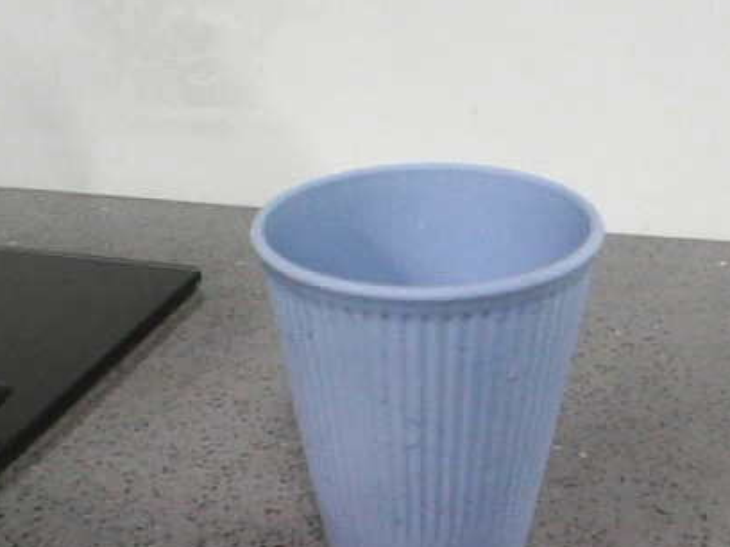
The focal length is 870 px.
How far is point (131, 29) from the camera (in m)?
0.486
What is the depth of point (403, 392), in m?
0.180
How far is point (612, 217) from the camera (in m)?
0.469
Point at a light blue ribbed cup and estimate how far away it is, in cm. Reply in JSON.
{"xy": [419, 374], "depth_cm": 17.6}
